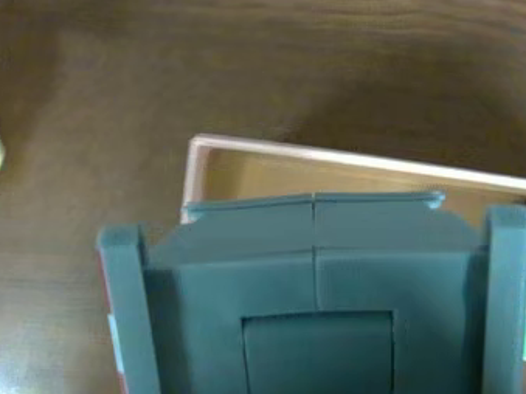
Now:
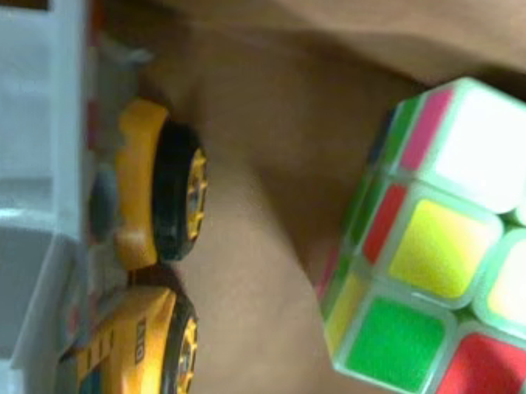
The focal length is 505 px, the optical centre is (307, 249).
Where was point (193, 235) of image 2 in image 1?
hidden
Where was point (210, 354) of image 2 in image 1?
hidden
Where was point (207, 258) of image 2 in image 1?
hidden
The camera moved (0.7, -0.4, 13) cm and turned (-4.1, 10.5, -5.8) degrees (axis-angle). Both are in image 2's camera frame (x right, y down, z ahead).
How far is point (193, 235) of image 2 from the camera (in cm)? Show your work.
In image 1: hidden, so can't triangulate
Estimated depth ≈ 12.0 cm
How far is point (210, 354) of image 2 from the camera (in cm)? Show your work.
In image 1: hidden, so can't triangulate
Estimated depth ≈ 15.1 cm
